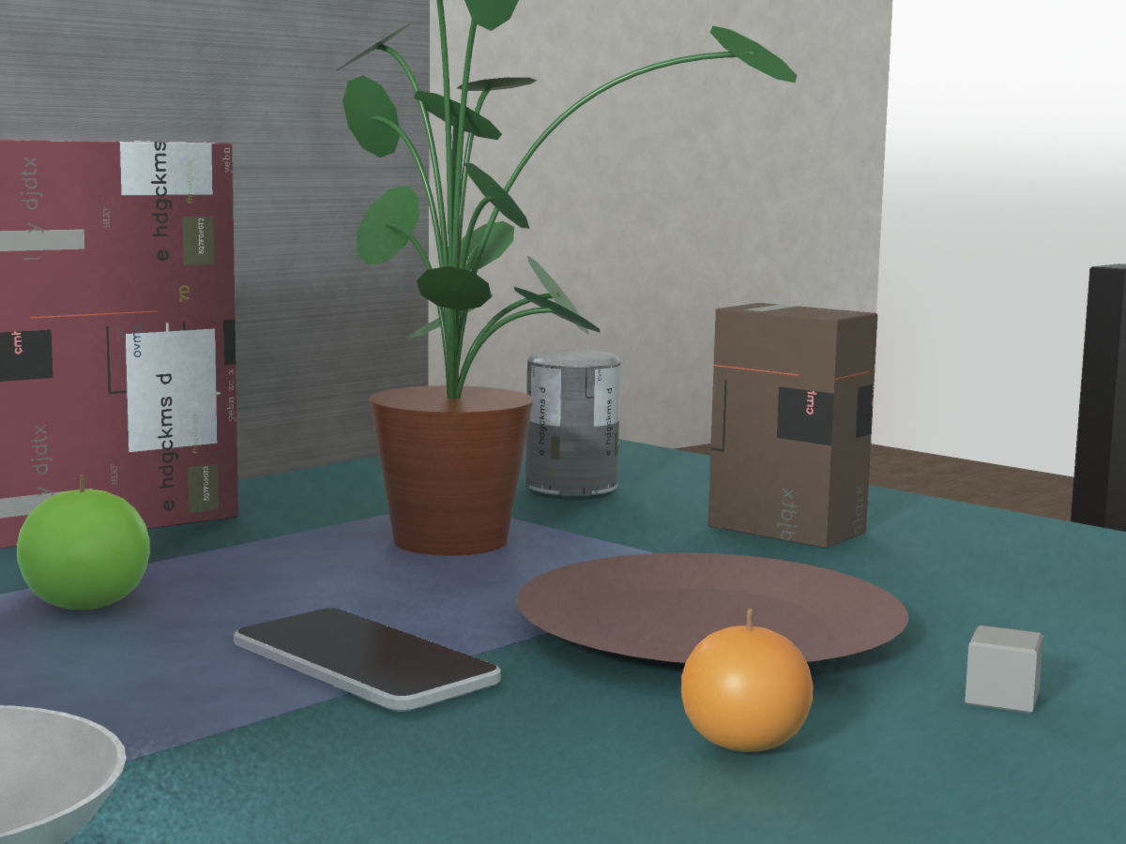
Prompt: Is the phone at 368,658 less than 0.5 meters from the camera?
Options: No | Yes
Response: No

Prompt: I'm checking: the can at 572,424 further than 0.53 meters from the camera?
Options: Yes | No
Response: Yes

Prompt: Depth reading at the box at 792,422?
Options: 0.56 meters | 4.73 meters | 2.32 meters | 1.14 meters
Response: 1.14 meters

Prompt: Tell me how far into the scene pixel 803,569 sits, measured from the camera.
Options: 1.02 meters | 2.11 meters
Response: 1.02 meters

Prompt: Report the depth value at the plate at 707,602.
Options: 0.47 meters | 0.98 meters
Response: 0.98 meters

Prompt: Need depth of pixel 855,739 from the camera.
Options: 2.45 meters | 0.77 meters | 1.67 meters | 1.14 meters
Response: 0.77 meters

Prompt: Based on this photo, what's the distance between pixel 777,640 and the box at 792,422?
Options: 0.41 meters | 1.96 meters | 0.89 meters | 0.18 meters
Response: 0.41 meters

